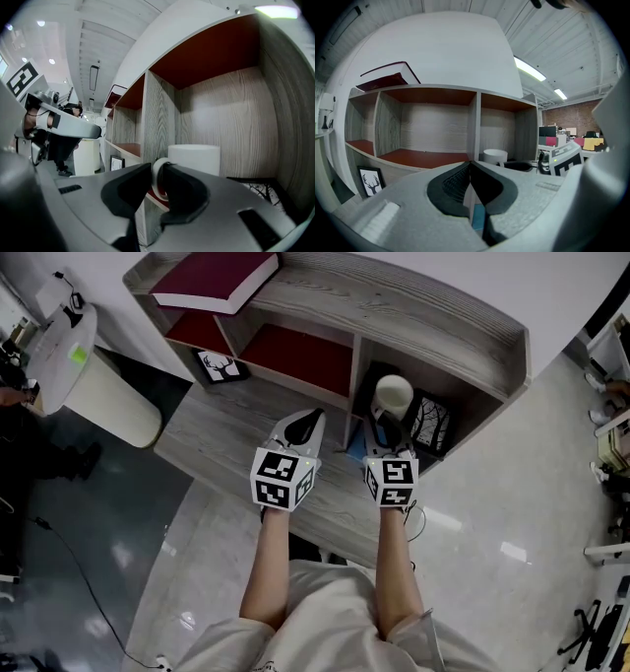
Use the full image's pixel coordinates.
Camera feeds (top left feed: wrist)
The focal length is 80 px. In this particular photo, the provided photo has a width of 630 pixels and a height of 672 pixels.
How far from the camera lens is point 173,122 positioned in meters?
0.21

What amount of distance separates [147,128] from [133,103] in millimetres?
262

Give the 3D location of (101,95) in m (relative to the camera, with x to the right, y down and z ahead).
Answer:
(-2.503, -1.353, 3.027)

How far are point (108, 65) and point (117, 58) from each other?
38.4 cm

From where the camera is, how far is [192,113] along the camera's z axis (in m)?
0.21

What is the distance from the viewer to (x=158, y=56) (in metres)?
0.37

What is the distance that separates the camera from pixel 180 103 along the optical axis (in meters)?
0.24

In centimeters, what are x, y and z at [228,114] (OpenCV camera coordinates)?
(15.8, -2.5, 14.2)

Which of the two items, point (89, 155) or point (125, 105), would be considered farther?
point (89, 155)

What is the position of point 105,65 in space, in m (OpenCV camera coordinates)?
(-1.399, -1.621, 1.593)

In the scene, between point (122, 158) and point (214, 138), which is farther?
point (122, 158)

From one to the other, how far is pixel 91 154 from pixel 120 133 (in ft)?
3.32

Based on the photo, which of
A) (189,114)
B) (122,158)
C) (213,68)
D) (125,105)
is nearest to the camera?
(213,68)

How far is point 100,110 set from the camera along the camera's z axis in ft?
12.80

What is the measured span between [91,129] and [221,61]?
0.925ft

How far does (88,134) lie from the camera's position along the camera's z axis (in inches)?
4.09

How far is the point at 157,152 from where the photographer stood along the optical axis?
0.544 feet

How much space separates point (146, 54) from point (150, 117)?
66.2 centimetres

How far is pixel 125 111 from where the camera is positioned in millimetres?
430

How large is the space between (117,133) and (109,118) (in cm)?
33.4

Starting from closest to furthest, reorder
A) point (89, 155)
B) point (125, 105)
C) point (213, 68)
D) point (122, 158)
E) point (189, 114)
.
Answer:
point (213, 68)
point (189, 114)
point (125, 105)
point (122, 158)
point (89, 155)

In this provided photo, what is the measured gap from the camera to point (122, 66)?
3.955 feet

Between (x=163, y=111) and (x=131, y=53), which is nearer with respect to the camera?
(x=163, y=111)
